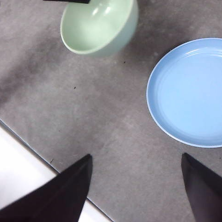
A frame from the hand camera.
the plate at (210,92) forward distance from tips along the approach axis = 0.25 m
the plate at (210,92) side-to-side offset from the jaws = right 0.13 m
forward reach from fingertips to the bowl at (100,28) = 0.30 m
the bowl at (100,28) up/down from approach axis (gripper frame) = up 0.07 m
